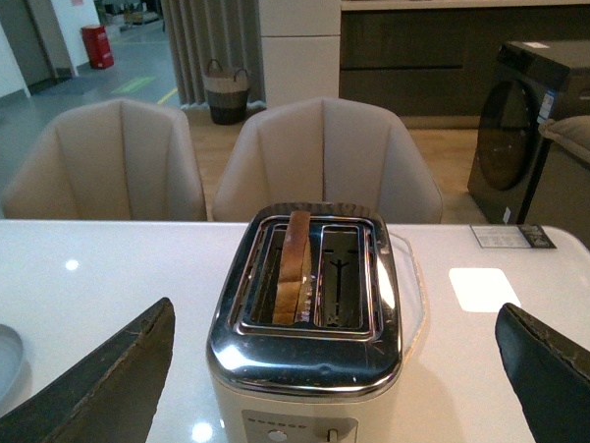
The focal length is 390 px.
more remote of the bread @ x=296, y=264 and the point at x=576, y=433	the bread @ x=296, y=264
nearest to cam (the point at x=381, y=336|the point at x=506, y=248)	the point at x=381, y=336
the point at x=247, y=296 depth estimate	34.4 cm
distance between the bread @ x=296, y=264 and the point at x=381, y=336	9.1 cm
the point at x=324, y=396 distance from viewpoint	26.3 cm
